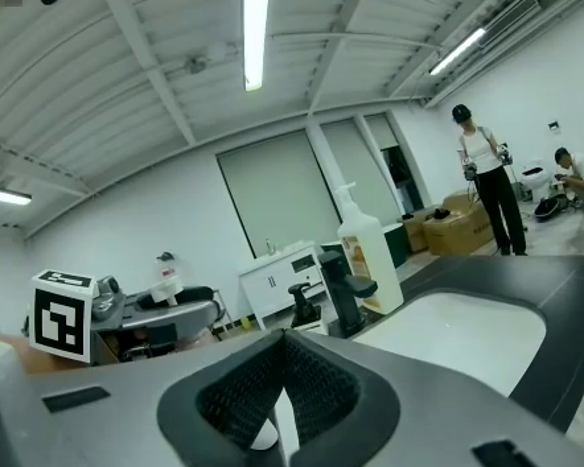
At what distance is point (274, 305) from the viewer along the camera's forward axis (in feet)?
7.632

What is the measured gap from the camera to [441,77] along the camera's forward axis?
2930mm

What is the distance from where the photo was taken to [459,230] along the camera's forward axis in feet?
6.389

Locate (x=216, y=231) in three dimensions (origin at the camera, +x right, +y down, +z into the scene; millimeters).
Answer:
(-1091, -30, 2759)

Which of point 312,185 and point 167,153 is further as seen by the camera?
point 312,185

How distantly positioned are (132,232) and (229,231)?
1484mm

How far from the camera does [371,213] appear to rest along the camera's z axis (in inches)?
129.97

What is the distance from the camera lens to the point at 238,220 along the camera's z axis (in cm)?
284.5

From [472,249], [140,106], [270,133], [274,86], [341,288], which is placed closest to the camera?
[341,288]

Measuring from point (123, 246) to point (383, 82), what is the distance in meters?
5.138

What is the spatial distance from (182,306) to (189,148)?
3101 mm

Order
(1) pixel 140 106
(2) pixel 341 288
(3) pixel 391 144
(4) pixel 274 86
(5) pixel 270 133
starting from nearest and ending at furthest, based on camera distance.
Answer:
(2) pixel 341 288 → (1) pixel 140 106 → (4) pixel 274 86 → (5) pixel 270 133 → (3) pixel 391 144

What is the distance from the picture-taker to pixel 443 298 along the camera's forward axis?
0.392 metres

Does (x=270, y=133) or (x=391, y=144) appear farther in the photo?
(x=391, y=144)

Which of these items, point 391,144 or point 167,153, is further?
point 391,144

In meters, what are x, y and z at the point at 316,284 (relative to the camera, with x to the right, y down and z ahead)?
(0.307, 0.637, 2.450)

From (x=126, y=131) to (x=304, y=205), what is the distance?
2695mm

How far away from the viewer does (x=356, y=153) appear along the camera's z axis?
3347mm

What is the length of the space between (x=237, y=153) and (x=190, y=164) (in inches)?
29.04

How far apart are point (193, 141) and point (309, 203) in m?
1.980

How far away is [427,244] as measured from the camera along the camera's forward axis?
255.5 centimetres

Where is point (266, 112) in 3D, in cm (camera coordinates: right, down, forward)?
(-38.7, -185.7, 278.6)

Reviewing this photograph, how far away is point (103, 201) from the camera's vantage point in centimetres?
240.8
